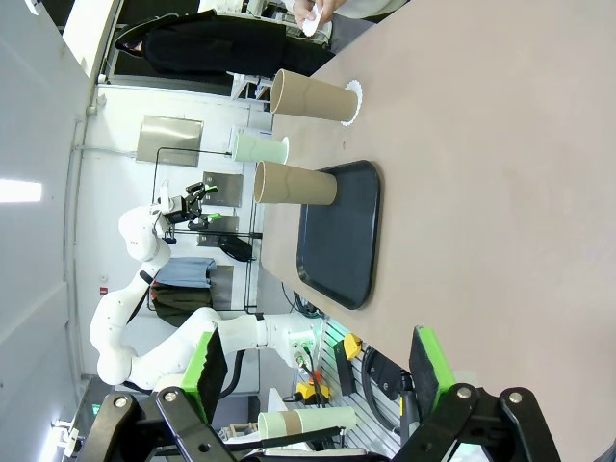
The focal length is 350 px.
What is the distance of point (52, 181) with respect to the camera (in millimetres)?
2888

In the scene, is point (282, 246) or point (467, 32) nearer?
point (467, 32)

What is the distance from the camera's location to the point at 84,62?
321.0 cm

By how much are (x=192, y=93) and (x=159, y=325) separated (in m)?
3.04

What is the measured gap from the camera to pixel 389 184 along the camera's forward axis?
541 millimetres

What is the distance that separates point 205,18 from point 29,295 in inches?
109.11

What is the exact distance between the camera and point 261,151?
1020mm

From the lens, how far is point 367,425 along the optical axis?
79.9 centimetres

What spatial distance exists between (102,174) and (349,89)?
412.1 centimetres

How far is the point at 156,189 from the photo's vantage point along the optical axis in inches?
158.65

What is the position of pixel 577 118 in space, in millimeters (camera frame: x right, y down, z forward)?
(251, -116, 245)

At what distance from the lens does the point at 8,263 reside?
79.23 inches

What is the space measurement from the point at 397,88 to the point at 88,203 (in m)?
4.33

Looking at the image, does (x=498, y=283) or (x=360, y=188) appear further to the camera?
(x=360, y=188)

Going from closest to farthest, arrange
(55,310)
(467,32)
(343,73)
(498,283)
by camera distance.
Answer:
(498,283) < (467,32) < (343,73) < (55,310)

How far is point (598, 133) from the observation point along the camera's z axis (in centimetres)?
22.5

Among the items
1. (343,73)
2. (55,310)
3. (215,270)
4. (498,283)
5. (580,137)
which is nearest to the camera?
(580,137)

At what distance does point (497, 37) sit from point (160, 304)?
171.12 inches

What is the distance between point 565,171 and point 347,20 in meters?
3.01

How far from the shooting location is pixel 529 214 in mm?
303

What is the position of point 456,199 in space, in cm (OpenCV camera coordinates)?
(18.0, -5.3, 40.3)

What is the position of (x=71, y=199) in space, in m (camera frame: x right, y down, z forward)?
(-2.817, -0.508, 3.444)

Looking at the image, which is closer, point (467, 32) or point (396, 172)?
point (467, 32)
